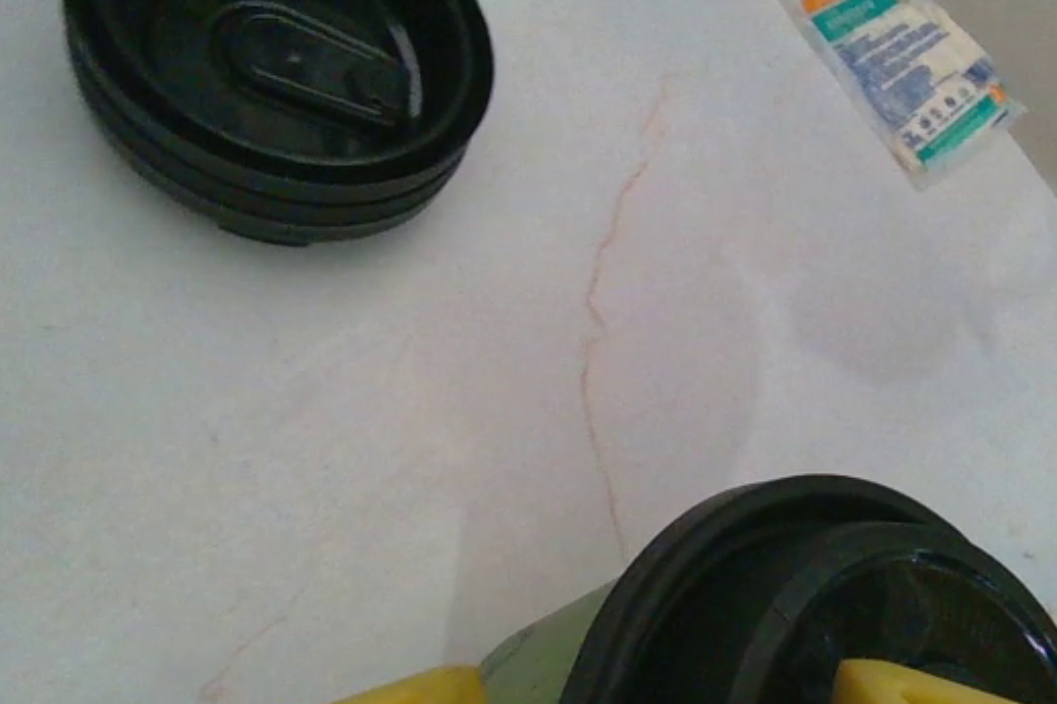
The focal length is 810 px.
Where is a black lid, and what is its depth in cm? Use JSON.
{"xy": [286, 70], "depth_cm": 19.2}
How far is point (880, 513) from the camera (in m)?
0.125
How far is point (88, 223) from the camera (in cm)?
18.3
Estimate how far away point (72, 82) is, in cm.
19.1
